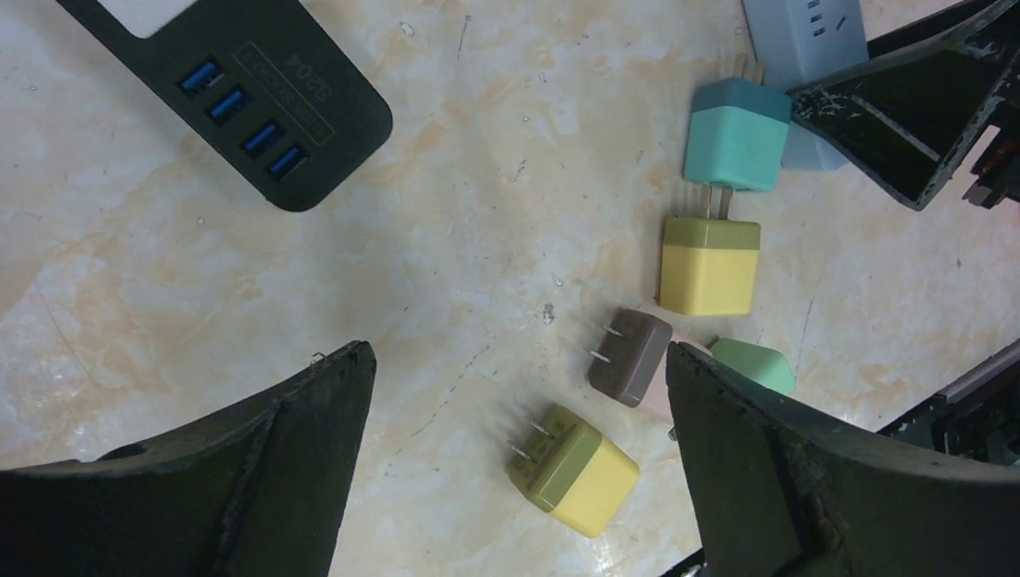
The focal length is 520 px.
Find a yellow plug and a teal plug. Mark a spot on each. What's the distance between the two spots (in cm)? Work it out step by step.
Yellow plug: at (571, 471), depth: about 21.8 cm
Teal plug: at (737, 131), depth: about 23.1 cm
Offset in the image plane: about 16.5 cm
Depth offset = 23.1 - 21.8 = 1.3 cm
Total distance = sqrt(offset in the image plane^2 + depth offset^2) = sqrt(16.5^2 + 1.3^2) = 16.6 cm
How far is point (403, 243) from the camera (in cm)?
20.5
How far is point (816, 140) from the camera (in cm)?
25.6
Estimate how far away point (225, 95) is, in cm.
14.8
